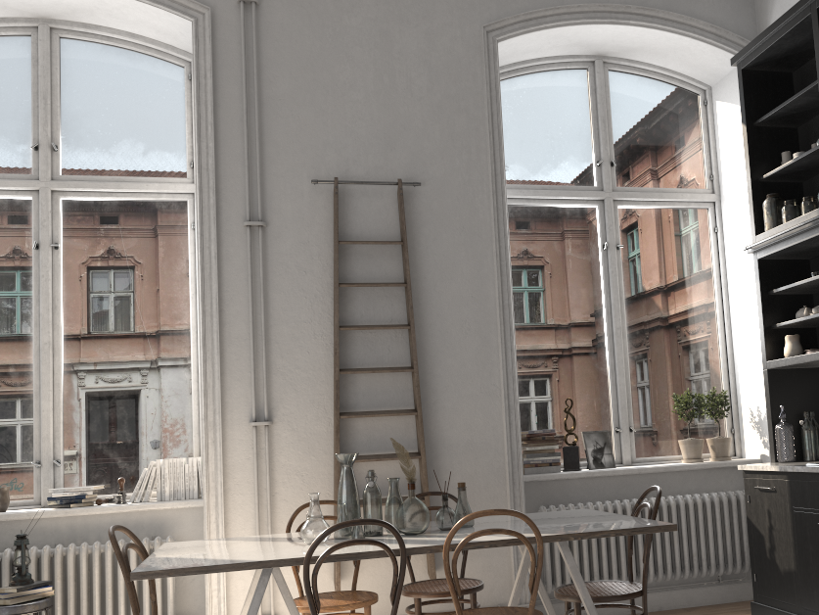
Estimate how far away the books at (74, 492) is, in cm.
496.8
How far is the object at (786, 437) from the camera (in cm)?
532.3
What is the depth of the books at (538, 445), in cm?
574.1
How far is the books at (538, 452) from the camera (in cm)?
573.6
